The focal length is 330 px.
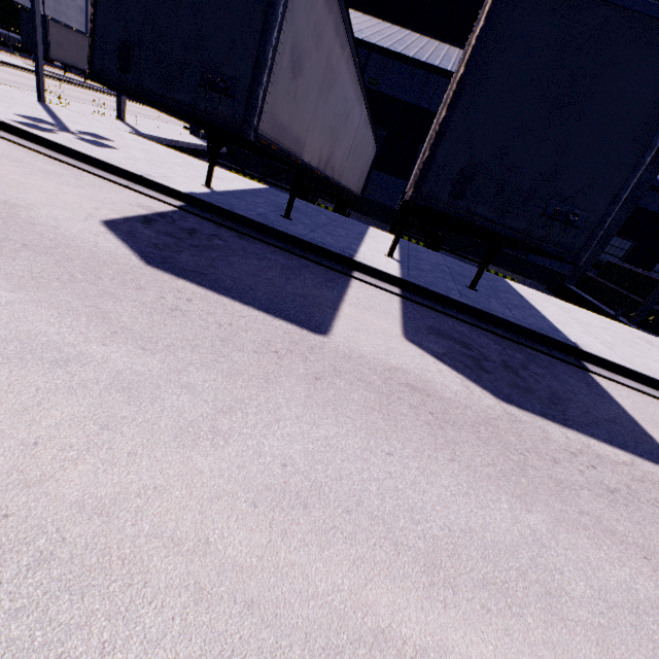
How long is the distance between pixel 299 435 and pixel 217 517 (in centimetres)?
89

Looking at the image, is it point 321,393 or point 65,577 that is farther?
point 321,393

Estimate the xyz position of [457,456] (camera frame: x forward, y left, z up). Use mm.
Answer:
(3090, -1202, -1192)

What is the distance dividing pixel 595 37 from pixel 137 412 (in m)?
6.16

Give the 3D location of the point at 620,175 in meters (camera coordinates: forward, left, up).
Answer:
(4.18, -3.69, 1.95)

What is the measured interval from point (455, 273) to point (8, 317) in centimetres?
926

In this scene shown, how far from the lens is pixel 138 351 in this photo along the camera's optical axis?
291 cm

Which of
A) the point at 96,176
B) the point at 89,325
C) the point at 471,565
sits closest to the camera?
the point at 471,565

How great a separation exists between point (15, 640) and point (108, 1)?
21.8ft

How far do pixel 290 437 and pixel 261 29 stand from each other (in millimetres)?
4972

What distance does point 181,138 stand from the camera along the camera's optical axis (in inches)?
648

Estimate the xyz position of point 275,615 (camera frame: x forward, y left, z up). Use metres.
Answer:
(1.63, 0.27, -1.42)

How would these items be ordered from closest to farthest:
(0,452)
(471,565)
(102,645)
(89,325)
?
(102,645), (0,452), (471,565), (89,325)

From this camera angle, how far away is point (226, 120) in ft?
15.2

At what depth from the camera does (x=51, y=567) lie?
152 cm

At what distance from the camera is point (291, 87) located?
5.24 m

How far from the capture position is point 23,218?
4348mm

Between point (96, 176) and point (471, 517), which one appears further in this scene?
point (96, 176)

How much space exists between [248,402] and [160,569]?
1.32 metres

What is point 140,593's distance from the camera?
1.54 m

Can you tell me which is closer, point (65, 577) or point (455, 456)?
point (65, 577)

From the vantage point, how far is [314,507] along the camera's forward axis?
2193 mm

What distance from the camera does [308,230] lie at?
26.3ft
